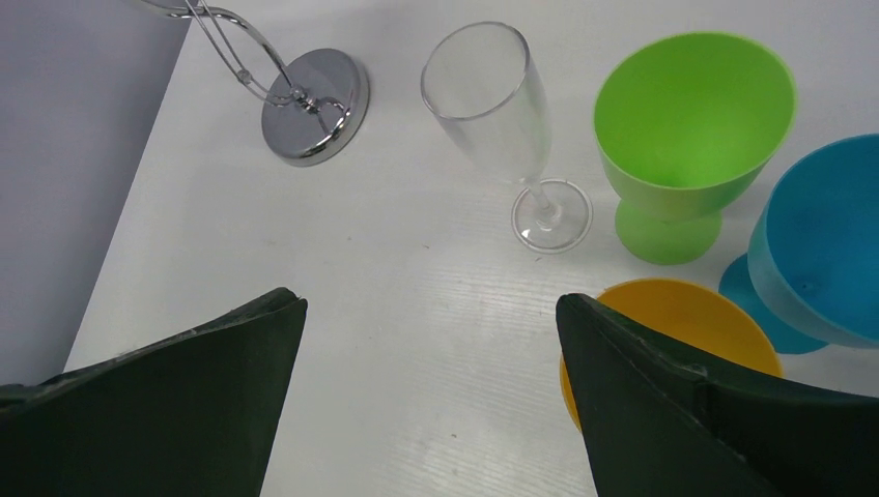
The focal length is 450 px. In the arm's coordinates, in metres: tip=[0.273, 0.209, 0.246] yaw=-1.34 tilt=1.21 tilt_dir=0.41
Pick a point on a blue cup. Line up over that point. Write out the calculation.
Blue cup: pixel (813, 274)
Going straight down, the gripper lands at: (556, 351)
Error right in the picture ~ 0.159 m
Error up in the picture ~ 0.035 m
Picture right, in the arm's axes = (cos(yaw), sin(yaw)) = (cos(-1.34), sin(-1.34)) = (0.229, -0.973)
Picture up, in the arm's axes = (-sin(yaw), cos(yaw)) = (0.973, 0.229)
Move = error right * picture right + error up * picture up = 0.159 * (0.229, -0.973) + 0.035 * (0.973, 0.229) = (0.070, -0.147) m
Target = tip + move = (0.273, 0.209) + (0.070, -0.147) = (0.343, 0.062) m
Distance to move = sqrt(0.070**2 + (-0.147)**2) = 0.163 m
Lined up before moving (within 0.02 m)? 0.163 >= 0.02, so no
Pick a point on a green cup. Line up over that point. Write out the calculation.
Green cup: pixel (697, 98)
Going straight down, the gripper lands at: (556, 351)
Error right in the picture ~ 0.106 m
Error up in the picture ~ 0.120 m
Picture right, in the arm's axes = (cos(yaw), sin(yaw)) = (cos(-1.34), sin(-1.34)) = (0.229, -0.973)
Picture up, in the arm's axes = (-sin(yaw), cos(yaw)) = (0.973, 0.229)
Move = error right * picture right + error up * picture up = 0.106 * (0.229, -0.973) + 0.120 * (0.973, 0.229) = (0.141, -0.076) m
Target = tip + move = (0.273, 0.209) + (0.141, -0.076) = (0.414, 0.133) m
Distance to move = sqrt(0.141**2 + (-0.076)**2) = 0.160 m
Lined up before moving (within 0.02 m)? 0.160 >= 0.02, so no
